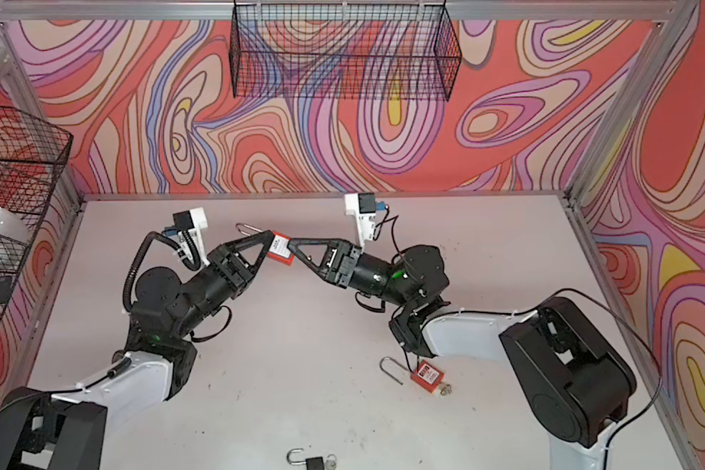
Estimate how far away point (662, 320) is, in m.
0.988
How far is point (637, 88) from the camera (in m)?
1.048
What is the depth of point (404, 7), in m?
0.909
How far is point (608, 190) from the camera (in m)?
1.169
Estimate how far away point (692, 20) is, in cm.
92.4
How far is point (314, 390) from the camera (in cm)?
93.3
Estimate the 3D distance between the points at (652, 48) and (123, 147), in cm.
109.0
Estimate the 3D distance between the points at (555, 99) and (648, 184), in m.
0.250
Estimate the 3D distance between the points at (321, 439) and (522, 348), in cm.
44.0
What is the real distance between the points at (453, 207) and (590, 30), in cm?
45.4
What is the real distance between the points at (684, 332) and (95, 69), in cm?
119.5
